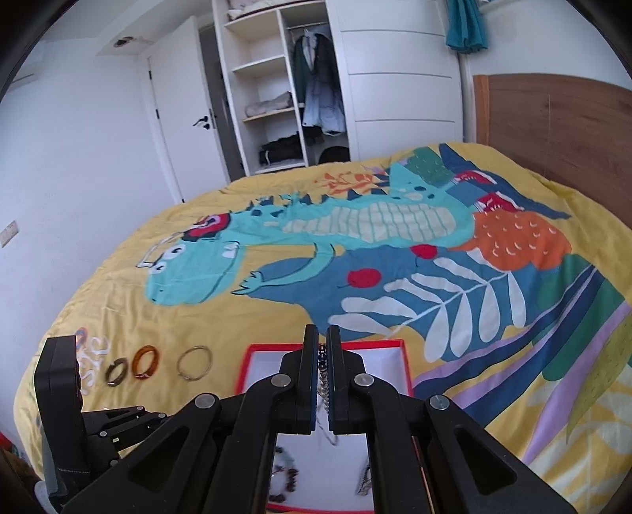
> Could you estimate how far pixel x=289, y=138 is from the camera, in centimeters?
144 centimeters
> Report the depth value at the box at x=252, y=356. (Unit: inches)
12 inches
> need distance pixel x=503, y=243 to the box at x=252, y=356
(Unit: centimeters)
49 centimeters
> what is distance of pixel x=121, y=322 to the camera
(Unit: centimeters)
44 centimeters
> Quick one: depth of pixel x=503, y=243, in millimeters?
385 millimeters
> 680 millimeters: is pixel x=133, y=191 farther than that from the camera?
yes
